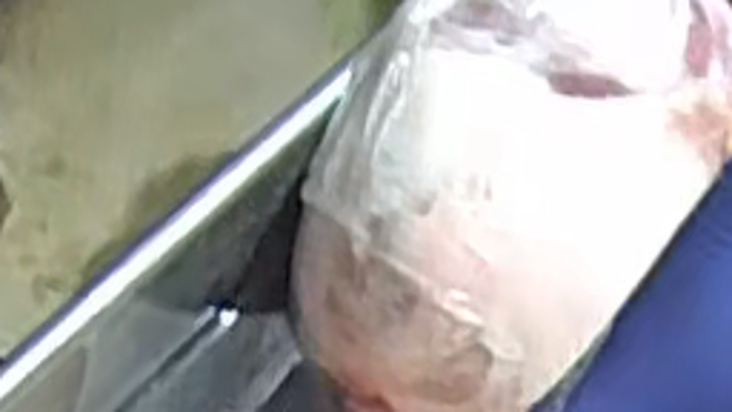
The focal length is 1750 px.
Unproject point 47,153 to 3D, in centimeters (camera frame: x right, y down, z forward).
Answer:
(-27.0, -4.4, 151.6)

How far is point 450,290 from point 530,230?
48 millimetres

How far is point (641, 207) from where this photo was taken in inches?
33.61

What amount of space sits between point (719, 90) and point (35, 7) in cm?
87.7

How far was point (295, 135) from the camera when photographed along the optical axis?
0.902 m

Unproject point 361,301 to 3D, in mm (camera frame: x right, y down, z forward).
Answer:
(-2, 47, 859)

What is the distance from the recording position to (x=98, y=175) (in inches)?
60.31

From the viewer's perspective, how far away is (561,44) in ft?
2.909

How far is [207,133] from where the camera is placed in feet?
5.452

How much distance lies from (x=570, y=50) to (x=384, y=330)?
17.1 centimetres

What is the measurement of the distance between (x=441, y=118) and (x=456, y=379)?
0.129m

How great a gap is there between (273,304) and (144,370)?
0.307 ft

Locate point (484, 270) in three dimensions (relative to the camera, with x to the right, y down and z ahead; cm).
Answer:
(5.7, 3.1, 83.4)

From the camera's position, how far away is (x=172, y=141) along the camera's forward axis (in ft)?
5.485

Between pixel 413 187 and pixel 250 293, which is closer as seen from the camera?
pixel 413 187

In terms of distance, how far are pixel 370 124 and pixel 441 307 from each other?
10.7cm

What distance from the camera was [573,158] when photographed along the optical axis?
2.826 ft

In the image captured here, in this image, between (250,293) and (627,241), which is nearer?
(627,241)

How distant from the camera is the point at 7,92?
1.546 m

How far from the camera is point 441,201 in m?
0.837
